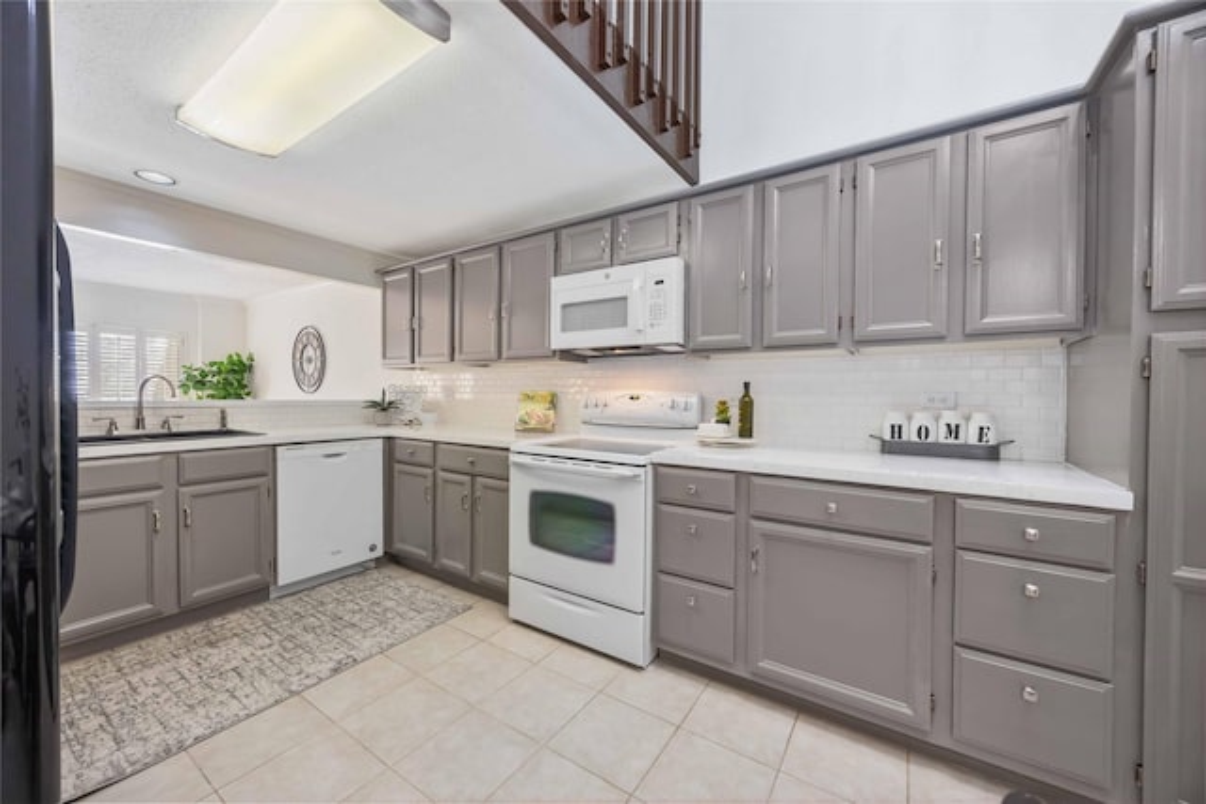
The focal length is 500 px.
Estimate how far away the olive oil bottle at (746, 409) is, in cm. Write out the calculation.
Opposite edges: (746, 380), (744, 438)
Real size ≈ 29.7 cm
Apparent size = √((746 - 744)² + (438 - 380)²) = 58 px
Depth = focal length × real size / apparent size = 500 × 29.7 / 58 = 256.0 cm
